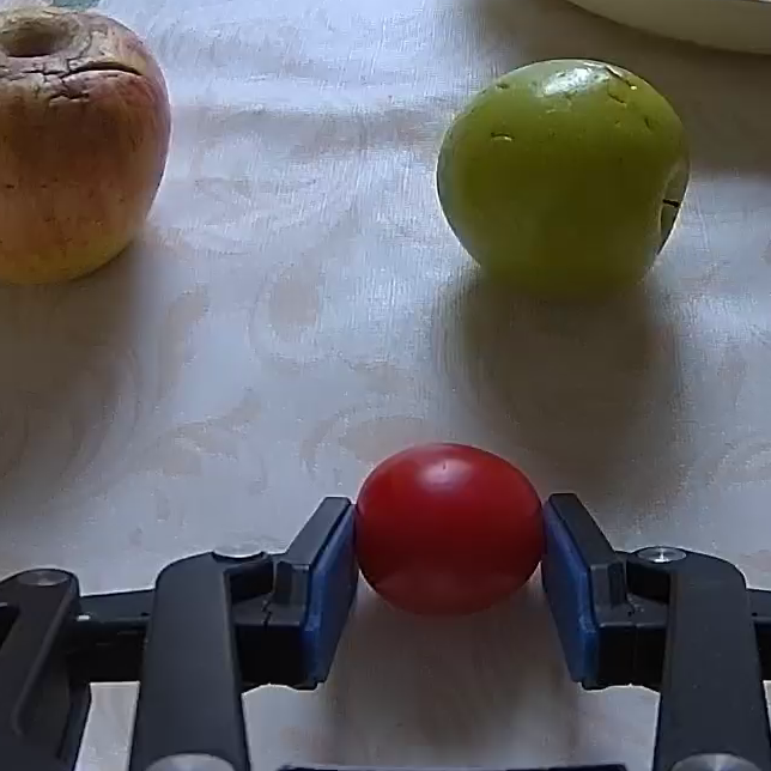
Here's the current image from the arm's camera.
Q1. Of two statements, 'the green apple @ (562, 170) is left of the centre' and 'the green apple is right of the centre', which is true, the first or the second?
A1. The second.

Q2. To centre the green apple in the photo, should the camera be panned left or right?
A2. Right.

